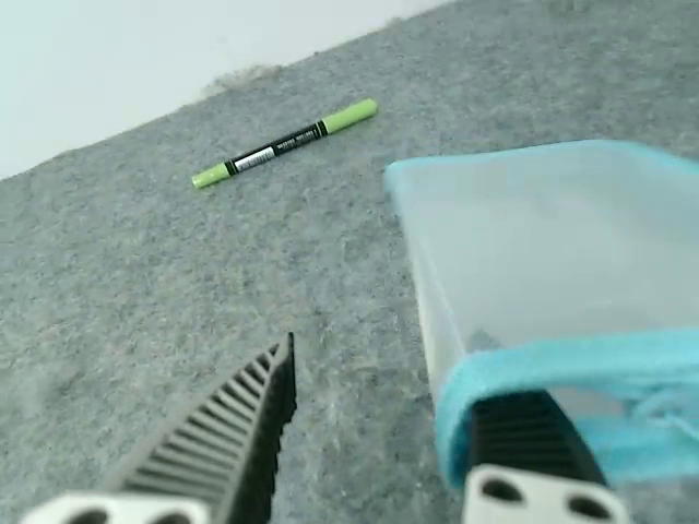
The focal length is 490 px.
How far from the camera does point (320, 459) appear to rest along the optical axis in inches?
7.95

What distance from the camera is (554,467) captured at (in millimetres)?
78

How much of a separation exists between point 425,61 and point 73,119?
11.16 inches

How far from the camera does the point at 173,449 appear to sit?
0.284 feet

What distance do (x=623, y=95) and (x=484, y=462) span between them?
0.306m

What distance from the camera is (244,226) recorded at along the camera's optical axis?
1.002 feet

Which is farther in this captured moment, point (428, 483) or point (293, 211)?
point (293, 211)

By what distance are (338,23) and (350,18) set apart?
1.1 cm

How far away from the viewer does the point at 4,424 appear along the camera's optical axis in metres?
0.248

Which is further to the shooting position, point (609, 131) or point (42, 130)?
point (42, 130)

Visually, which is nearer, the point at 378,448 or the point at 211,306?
the point at 378,448

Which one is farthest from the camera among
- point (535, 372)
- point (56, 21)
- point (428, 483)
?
point (56, 21)

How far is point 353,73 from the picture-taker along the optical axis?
1.289 feet

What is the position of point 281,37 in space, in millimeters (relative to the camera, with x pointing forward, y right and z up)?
(414, -56, 190)

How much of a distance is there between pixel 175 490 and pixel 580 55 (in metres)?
0.375

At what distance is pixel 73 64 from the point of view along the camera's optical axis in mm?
373

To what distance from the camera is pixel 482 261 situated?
0.203m

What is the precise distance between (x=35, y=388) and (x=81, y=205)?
148 mm

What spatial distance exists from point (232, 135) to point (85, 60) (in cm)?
12.4

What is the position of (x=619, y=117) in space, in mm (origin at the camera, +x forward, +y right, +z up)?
(296, 162, 88)

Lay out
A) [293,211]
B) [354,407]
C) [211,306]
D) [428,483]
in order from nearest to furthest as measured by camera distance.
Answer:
[428,483] < [354,407] < [211,306] < [293,211]

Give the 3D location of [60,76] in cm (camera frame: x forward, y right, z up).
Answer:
(37.5, -21.8, 14.2)

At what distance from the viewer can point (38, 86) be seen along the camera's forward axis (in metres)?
0.374
